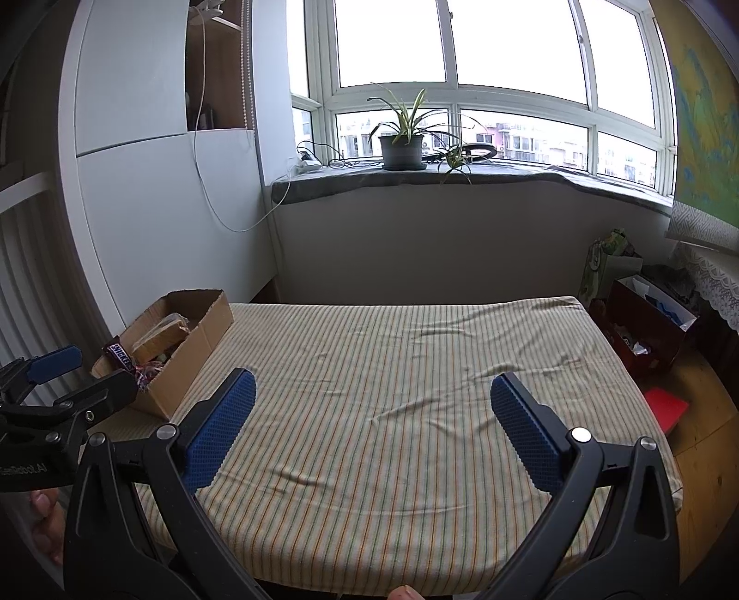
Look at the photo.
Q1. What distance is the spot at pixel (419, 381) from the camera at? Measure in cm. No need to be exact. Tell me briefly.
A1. That's 34 cm.

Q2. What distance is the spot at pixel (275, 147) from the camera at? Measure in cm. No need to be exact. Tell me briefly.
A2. That's 88 cm.

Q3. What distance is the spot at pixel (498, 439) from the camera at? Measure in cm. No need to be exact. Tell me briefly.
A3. That's 24 cm.

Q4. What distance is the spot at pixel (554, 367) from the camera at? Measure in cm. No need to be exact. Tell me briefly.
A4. That's 32 cm.

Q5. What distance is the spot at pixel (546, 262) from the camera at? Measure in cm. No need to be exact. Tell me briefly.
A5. That's 80 cm.

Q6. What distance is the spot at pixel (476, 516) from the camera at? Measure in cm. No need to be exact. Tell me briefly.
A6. That's 17 cm.

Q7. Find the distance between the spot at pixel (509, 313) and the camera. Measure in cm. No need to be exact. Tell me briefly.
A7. That's 44 cm.

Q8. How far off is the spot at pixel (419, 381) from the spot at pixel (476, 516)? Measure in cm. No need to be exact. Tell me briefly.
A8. I'd say 18 cm.

